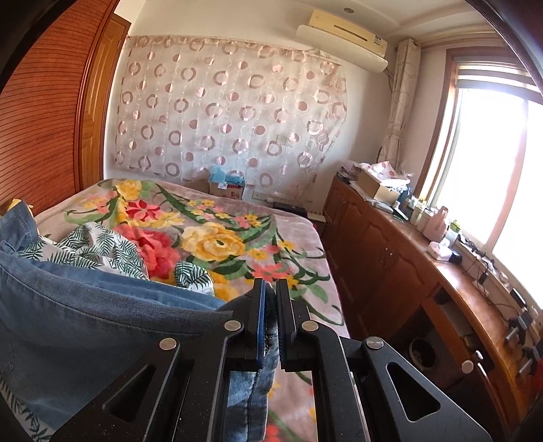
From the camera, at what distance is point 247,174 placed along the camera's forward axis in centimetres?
189.0

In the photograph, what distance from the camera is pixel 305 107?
5.323ft

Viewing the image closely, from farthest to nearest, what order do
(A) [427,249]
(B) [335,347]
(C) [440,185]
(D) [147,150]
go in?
(D) [147,150], (C) [440,185], (A) [427,249], (B) [335,347]

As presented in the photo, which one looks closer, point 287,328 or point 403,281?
point 287,328

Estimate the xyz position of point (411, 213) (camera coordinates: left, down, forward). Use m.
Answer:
(-1.018, -0.168, 1.308)

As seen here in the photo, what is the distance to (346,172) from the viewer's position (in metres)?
1.80

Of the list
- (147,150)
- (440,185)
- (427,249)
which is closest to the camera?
(427,249)

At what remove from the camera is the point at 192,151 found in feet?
5.74

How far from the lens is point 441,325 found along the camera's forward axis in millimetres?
707

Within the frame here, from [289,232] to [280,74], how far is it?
138.9 cm

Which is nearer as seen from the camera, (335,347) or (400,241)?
(335,347)

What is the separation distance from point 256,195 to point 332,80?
129.6 centimetres

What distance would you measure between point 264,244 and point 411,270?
79.2cm

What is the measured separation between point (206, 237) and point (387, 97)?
6.781ft

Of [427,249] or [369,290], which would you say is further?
[369,290]

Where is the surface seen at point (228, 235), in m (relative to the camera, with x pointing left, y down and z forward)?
(0.185, -0.003, 0.975)

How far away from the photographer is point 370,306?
3.938ft

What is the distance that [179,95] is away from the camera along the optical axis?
1.48 m

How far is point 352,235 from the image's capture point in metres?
1.54

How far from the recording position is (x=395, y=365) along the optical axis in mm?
53

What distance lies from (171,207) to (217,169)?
913mm

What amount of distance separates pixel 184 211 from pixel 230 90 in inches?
47.81

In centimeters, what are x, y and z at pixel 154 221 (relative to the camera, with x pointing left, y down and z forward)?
(51.6, -6.7, 88.6)
